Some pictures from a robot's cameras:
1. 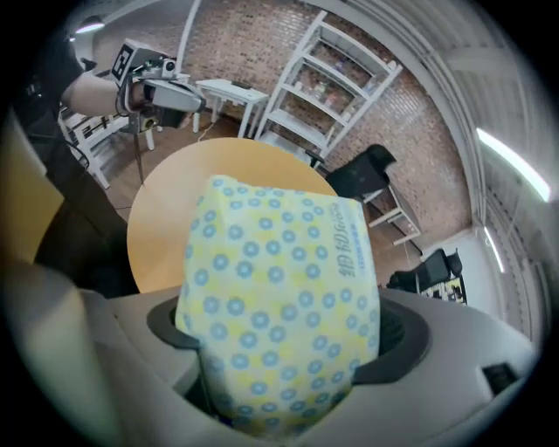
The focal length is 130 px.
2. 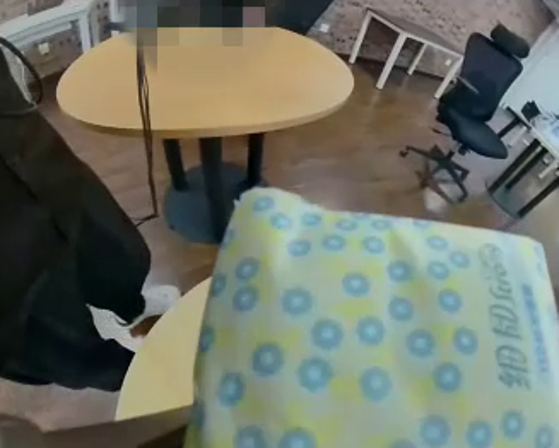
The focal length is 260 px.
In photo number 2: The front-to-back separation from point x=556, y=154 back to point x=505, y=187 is 0.77m.
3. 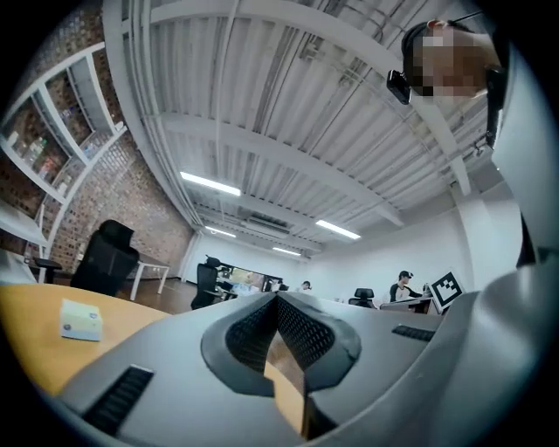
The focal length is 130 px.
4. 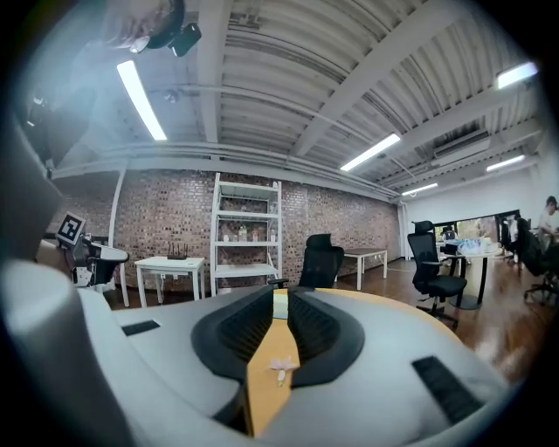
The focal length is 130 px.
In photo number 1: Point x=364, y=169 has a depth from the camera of 0.92m.
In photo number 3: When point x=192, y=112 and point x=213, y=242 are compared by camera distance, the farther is point x=213, y=242.
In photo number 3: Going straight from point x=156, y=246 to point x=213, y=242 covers 2.10m.
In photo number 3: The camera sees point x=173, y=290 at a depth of 2.68m.
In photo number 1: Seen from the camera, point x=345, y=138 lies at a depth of 1.77m.
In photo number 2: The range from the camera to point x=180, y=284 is 1.10m.
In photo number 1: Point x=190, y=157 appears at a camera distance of 0.41m.
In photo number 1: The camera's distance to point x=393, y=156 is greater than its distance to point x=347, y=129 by 0.44m.
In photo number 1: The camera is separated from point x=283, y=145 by 1.81m.
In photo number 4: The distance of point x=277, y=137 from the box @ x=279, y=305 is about 2.47m.
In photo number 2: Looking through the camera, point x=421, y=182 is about 1.67m away.
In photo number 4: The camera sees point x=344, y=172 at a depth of 2.64m.
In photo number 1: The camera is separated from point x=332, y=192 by 0.74m.
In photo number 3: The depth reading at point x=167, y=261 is 3.40m.
